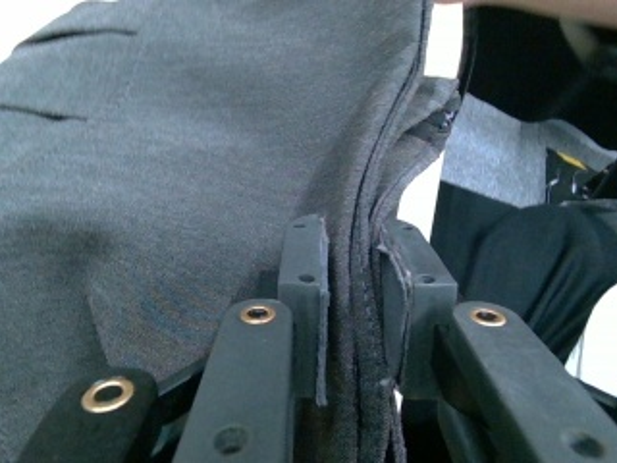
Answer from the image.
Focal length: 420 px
How far into the scene is the garment at [145, 174], counting from the camera in cm? Reply in plain English.
=> Its depth is about 17.6cm.
Please compute the straight-line distance between pixel [479, 263] and the garment at [145, 174]. Report lengths in cm. Reply in plain English.
=> It comes to 24.3cm.
Which object lies further away from the lens, pixel [56, 134] or pixel [87, 230]? Reply in plain English.
=> Looks like pixel [56, 134].
Please report the distance between the lens and pixel [479, 263]. Report lengths in cm. Reply in plain English.
=> Approximately 31.1cm.
